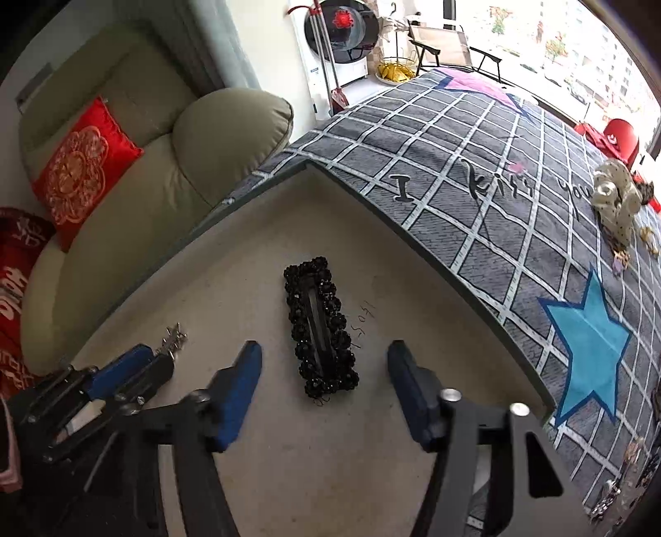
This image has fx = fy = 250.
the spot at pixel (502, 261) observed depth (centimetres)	14
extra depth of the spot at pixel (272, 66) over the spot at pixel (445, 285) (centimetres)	56
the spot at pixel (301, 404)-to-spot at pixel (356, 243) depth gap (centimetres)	3
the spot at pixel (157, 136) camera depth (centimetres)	62
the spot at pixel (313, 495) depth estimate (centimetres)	10
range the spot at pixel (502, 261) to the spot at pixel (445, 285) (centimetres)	7
